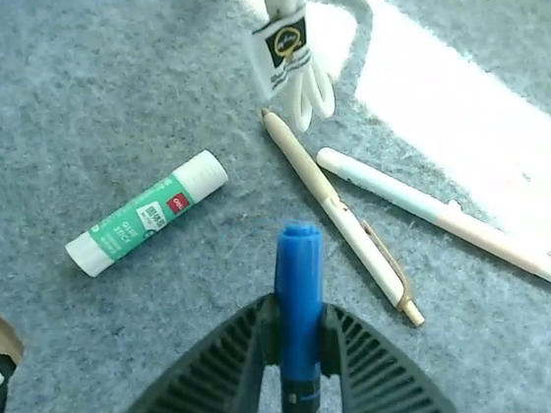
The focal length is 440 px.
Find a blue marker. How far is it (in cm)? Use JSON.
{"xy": [298, 274], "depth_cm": 11.8}
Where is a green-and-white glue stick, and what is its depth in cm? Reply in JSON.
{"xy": [148, 213], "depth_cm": 21.0}
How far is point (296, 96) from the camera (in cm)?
18.4
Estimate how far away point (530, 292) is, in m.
0.222
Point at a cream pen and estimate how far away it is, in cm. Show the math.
Pixel: (338, 215)
Endpoints: (268, 110), (422, 322)
Apparent size = sqrt((422 - 268)^2 + (322 - 110)^2) = 262 px
Actual size: about 13.9 cm
Depth = focal length * actual size / apparent size = 440 * 13.9 / 262 = 23.3 cm
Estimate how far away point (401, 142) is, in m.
0.253
